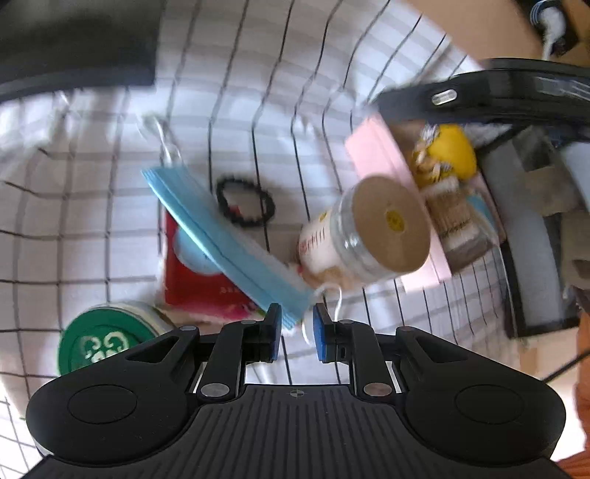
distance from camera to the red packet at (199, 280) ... 7.4 in
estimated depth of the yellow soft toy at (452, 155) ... 11.4 in
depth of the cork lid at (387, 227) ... 7.2 in
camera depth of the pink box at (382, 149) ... 10.9 in
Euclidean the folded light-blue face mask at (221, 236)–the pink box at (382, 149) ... 7.5 in
